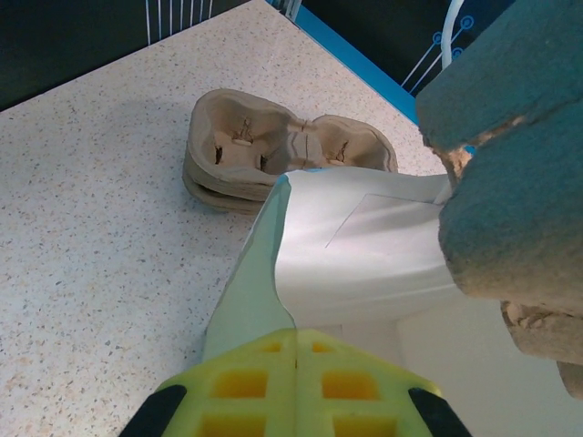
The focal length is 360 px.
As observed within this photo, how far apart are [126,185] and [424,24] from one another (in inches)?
18.74

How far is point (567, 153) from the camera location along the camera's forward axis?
62 mm

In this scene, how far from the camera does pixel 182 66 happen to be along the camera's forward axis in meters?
0.463

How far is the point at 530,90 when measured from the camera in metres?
0.073

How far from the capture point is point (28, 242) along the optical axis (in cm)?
31.7

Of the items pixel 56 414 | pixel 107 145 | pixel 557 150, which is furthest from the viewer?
pixel 107 145

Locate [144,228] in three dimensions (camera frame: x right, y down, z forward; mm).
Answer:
(-148, 10, 355)

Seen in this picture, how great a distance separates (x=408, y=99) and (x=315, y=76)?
0.572 ft

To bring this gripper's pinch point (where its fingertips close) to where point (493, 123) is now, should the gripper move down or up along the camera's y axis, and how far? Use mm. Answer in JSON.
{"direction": "up", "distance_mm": 56}

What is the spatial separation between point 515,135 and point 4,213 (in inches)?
15.60

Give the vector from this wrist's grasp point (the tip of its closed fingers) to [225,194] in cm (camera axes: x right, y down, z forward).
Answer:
(-6.1, -5.6, 22.9)

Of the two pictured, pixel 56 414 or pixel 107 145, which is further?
pixel 107 145

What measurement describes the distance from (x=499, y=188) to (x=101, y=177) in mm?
379

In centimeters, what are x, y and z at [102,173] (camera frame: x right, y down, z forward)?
(-19.6, -4.6, 36.6)

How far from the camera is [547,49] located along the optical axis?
0.069 meters

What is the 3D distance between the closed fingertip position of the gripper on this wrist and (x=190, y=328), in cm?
26.2

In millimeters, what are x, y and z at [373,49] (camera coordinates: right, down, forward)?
(140, -285, 597)

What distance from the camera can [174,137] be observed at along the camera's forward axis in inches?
16.23

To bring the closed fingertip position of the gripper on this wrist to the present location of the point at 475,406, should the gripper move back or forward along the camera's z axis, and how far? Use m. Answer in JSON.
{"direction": "forward", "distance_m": 0.184}

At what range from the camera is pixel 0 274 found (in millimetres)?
299

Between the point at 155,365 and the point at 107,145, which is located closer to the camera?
the point at 155,365

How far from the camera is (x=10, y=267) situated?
0.996ft

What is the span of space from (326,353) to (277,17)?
23.94 inches

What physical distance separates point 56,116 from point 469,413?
487 mm

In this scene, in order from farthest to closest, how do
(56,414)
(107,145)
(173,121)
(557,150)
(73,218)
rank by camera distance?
1. (173,121)
2. (107,145)
3. (73,218)
4. (56,414)
5. (557,150)

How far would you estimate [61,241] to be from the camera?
1.068 feet

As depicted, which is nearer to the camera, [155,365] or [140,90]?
[155,365]
